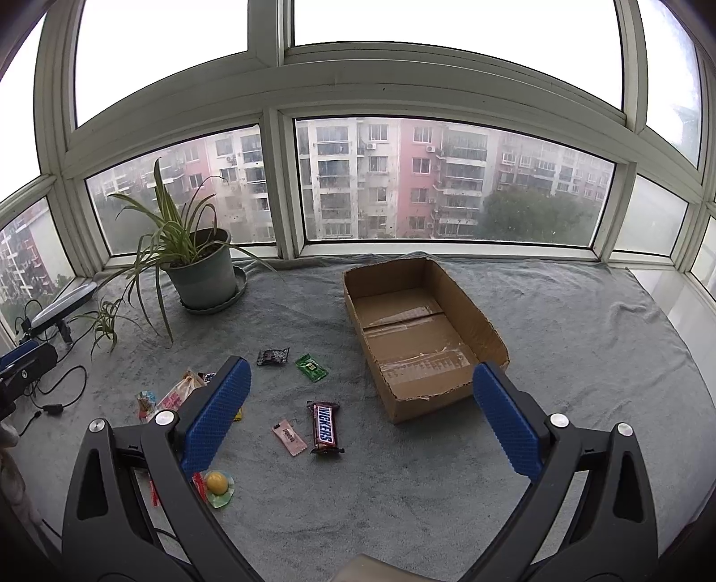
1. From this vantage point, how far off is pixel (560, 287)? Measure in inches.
I'd say 20.2 inches.
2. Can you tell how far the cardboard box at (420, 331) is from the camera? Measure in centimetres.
43.0 centimetres.
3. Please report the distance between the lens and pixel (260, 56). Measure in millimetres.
Around 336 millimetres.
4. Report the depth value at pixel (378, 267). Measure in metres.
0.479 metres.
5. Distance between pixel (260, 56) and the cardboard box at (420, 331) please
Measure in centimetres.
They're about 55.3 centimetres apart.
